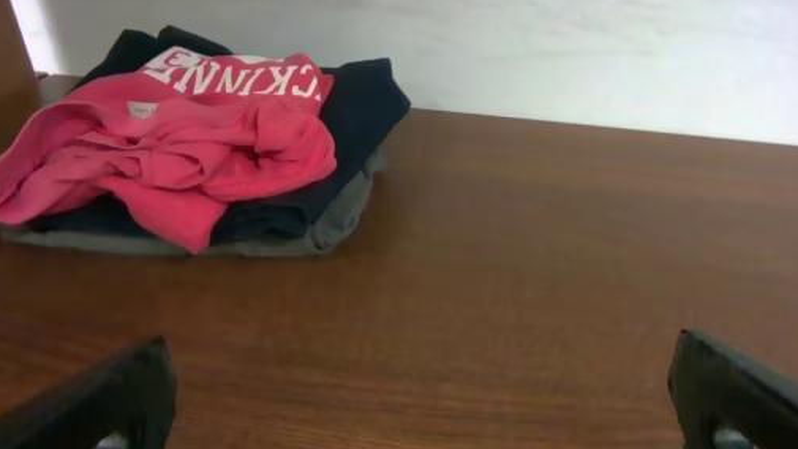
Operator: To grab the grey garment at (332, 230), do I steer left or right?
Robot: Confirmed: left.
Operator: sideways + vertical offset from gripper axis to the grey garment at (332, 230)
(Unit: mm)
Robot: The in-plane displacement from the gripper axis to the grey garment at (332, 230) amounts to 66 mm to the left and 121 mm down.
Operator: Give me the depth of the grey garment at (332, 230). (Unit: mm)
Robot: About 364 mm from the camera.
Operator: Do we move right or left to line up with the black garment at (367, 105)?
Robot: That's left.
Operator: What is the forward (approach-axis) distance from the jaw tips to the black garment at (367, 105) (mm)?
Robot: Close to 350 mm.
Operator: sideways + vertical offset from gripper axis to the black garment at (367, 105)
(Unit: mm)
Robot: Shift 50 mm to the left and 65 mm down.
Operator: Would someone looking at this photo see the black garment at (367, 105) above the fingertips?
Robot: Yes.
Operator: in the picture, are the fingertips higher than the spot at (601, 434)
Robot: Yes.
